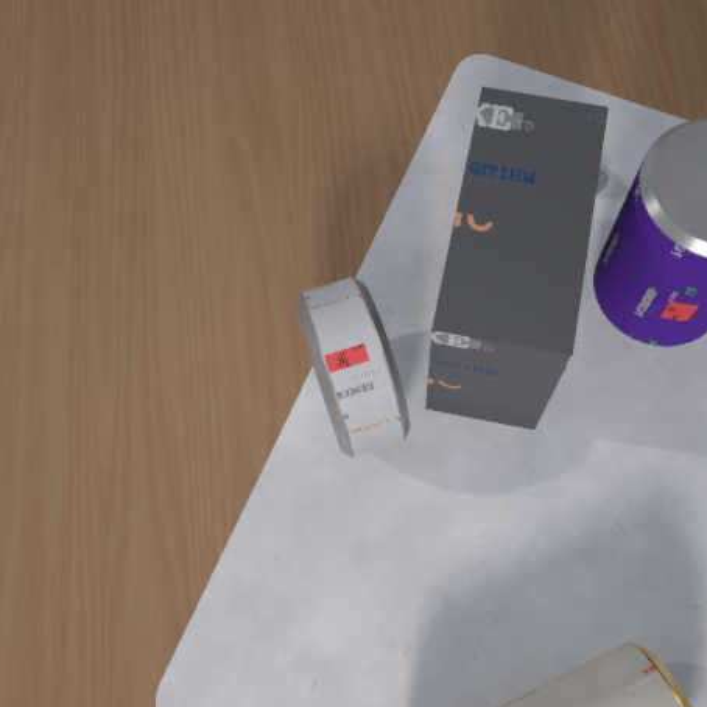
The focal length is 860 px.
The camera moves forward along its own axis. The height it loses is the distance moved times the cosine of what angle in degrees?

22

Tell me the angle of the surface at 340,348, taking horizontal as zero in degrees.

7

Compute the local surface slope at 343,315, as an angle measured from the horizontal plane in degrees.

14

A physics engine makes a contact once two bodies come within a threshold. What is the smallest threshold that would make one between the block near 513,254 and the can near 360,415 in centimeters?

1.5

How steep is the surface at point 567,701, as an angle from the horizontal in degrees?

48

